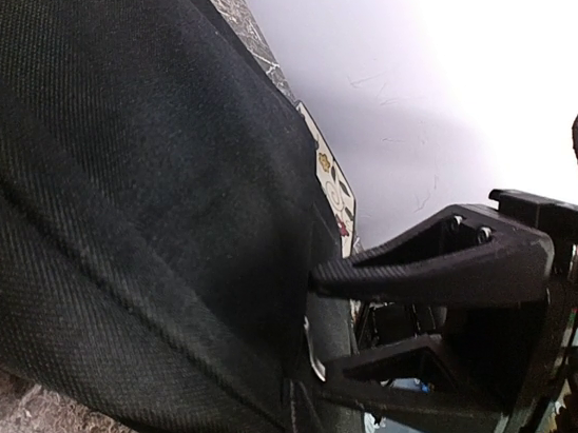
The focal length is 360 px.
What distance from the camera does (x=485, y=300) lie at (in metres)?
0.10

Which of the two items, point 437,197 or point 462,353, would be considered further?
point 437,197

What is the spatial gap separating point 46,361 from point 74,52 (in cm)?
8.0

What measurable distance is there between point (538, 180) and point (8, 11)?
781 millimetres

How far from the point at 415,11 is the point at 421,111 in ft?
0.63

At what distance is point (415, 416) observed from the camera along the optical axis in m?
0.12

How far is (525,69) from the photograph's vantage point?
540mm

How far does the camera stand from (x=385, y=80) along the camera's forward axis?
2.078 feet

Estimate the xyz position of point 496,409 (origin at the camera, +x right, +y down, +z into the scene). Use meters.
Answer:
(0.080, 0.074, 0.110)

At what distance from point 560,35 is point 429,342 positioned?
0.69m

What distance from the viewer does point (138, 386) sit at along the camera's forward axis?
73 mm

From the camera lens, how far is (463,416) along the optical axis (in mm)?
110

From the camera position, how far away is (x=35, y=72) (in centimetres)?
7.0

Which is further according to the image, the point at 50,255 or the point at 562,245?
the point at 562,245

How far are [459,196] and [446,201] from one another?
0.03 metres

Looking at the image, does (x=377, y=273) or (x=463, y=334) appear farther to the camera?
(x=463, y=334)

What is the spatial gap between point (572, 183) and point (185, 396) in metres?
0.78

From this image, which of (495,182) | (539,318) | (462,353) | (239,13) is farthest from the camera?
(495,182)

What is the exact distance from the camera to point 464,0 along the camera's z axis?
53.3 cm

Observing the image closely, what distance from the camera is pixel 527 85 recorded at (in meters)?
0.55

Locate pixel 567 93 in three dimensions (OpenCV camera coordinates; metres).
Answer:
(0.541, -0.229, 0.526)

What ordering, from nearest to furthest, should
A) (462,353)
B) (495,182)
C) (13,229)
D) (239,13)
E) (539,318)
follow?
1. (13,229)
2. (539,318)
3. (462,353)
4. (239,13)
5. (495,182)

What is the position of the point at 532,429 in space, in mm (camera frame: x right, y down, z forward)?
(103, 89, 110)
